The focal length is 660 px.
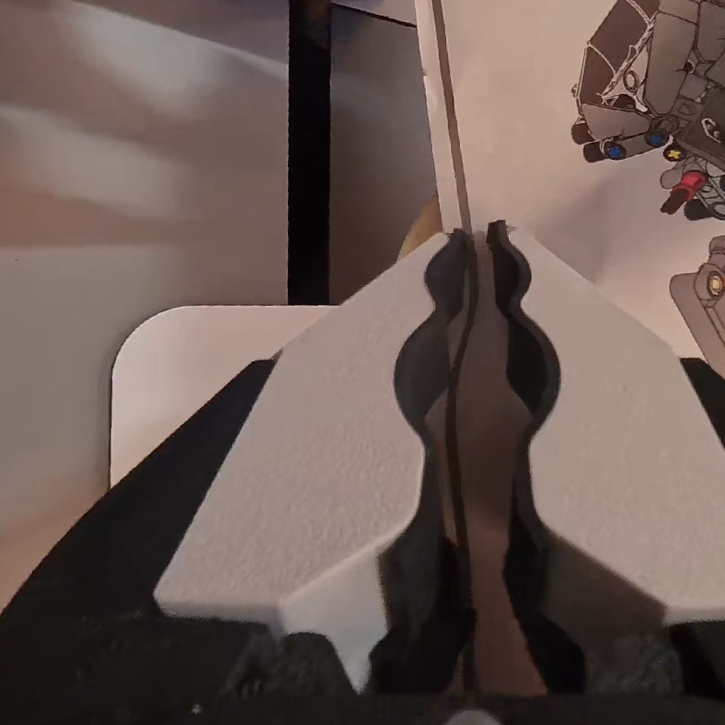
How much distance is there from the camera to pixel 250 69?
0.971ft

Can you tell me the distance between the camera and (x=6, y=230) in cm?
26.9

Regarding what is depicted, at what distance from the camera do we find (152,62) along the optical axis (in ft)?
0.916

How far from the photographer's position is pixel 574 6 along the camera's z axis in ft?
0.448

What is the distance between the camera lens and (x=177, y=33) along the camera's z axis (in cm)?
28.1

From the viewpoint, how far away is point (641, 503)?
7.1 cm

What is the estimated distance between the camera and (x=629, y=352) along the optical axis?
0.091 metres
